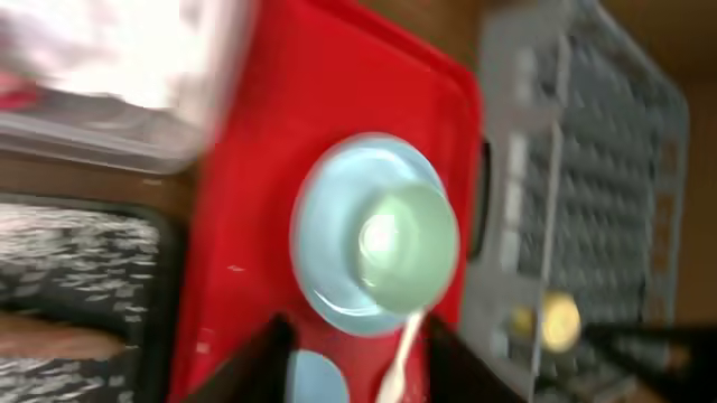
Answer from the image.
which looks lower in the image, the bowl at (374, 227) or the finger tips the finger tips
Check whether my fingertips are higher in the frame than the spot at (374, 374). yes
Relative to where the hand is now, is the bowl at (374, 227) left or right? right
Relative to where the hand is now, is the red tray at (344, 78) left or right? left
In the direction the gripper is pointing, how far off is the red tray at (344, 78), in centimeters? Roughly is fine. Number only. 28
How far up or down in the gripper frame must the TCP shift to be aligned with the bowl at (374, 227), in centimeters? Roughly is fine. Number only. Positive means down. 11
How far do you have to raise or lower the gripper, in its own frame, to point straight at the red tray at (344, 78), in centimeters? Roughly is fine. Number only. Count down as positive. -3
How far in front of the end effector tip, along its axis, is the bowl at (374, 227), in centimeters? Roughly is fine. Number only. 24
